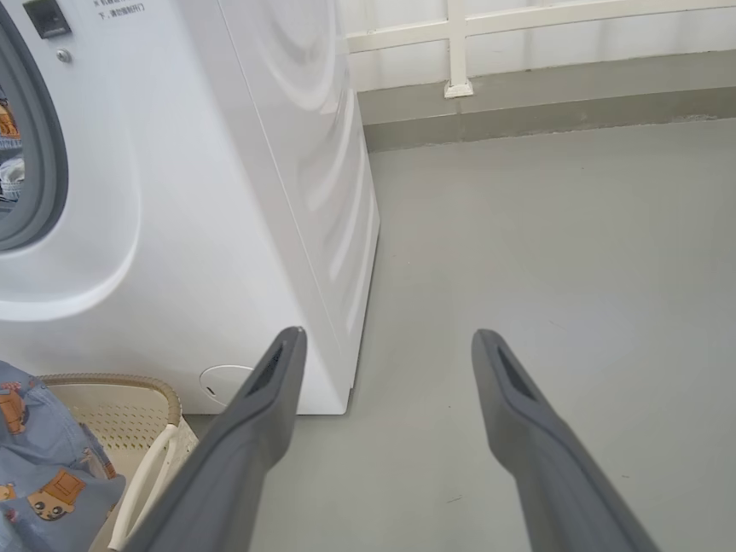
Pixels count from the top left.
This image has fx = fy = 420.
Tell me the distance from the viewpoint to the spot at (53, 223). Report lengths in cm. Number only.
35.6
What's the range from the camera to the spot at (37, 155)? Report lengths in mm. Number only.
305
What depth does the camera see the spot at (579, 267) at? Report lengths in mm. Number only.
614
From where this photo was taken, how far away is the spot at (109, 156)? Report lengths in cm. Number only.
30.0
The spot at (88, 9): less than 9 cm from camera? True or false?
false
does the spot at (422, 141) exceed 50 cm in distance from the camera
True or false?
true
